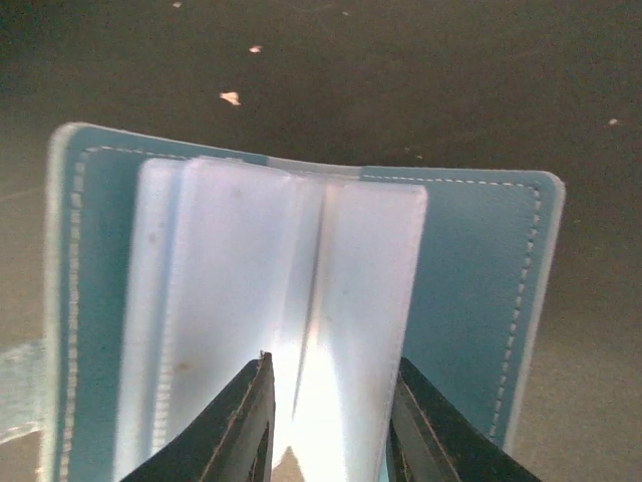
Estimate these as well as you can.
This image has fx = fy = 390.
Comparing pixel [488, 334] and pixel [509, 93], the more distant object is pixel [509, 93].
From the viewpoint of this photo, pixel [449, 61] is 124 mm away.
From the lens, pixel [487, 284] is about 88 mm away.
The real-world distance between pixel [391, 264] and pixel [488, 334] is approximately 28 mm.
